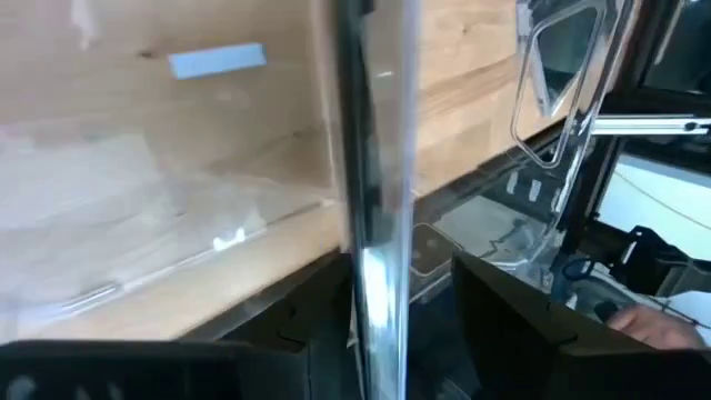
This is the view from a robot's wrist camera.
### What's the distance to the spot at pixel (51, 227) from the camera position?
The camera is 14.2 cm from the spot at pixel (51, 227).

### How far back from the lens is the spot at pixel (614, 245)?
Maybe 59.4 cm.

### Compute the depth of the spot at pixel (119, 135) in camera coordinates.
Its depth is about 14.4 cm.

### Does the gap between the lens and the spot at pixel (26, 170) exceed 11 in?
no

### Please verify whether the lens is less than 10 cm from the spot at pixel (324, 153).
no

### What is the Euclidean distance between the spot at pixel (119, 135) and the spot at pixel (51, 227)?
About 4.5 cm, straight-line.

